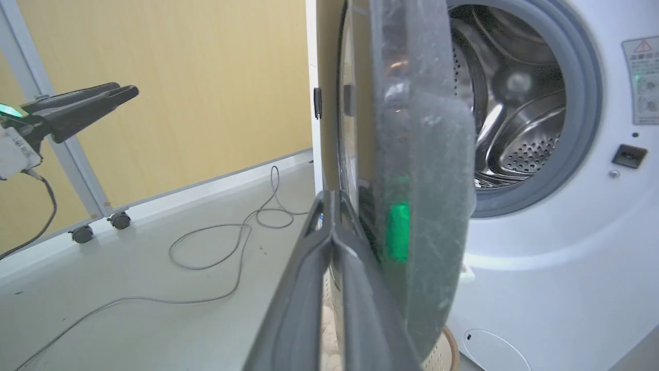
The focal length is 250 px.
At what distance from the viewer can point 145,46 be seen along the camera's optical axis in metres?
0.738

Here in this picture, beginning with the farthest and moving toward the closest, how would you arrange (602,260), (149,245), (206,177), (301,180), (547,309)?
(301,180), (206,177), (149,245), (547,309), (602,260)

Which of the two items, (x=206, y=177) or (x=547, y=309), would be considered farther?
(x=206, y=177)

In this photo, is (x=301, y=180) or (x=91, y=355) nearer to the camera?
(x=91, y=355)

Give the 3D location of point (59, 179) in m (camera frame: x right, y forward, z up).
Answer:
(-0.839, 0.743, 0.016)

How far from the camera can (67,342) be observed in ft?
1.755

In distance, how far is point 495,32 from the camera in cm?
55.2

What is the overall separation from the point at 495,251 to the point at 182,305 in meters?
0.705

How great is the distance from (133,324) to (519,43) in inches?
43.16

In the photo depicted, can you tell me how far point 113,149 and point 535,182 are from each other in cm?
108.8

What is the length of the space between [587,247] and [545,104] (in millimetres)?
411

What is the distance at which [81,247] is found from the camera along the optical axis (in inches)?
32.29

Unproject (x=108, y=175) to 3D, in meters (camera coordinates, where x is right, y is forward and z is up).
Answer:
(-0.739, 0.821, 0.031)

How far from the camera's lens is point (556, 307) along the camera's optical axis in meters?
0.325

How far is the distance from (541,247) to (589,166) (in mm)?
122

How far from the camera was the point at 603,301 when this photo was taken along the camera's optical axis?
28.1cm

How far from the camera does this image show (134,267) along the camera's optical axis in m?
0.739

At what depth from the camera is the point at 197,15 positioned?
0.783 metres

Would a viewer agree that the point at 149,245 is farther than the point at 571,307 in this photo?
Yes

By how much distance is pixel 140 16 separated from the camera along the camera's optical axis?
0.703 m

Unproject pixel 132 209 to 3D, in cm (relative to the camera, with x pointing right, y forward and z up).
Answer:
(-72.4, 90.7, -9.3)

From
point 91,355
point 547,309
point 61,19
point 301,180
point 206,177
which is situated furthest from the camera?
point 301,180

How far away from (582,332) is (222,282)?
0.741 m
